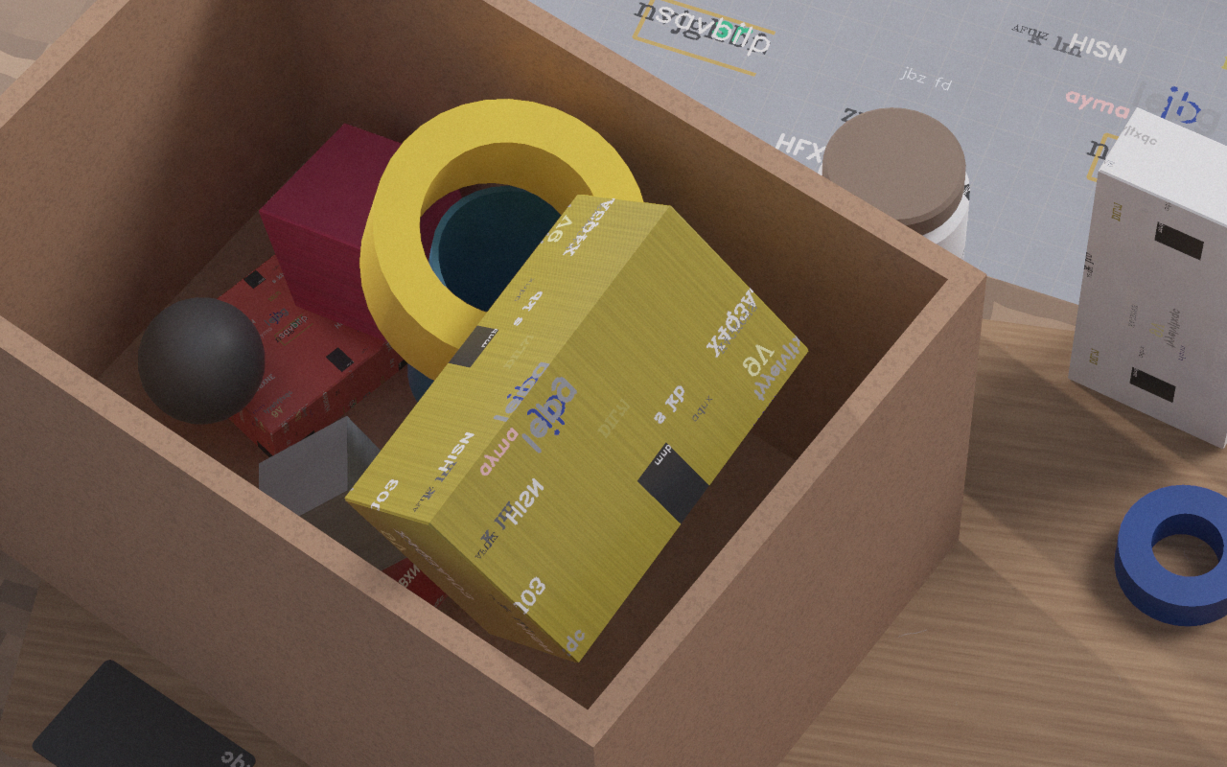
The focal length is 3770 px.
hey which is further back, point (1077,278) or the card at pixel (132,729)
point (1077,278)
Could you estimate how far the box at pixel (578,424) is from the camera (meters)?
about 1.45 m
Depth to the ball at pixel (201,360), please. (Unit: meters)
about 1.66 m
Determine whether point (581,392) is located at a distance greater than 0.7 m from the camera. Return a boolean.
true
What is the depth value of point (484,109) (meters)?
about 1.56 m
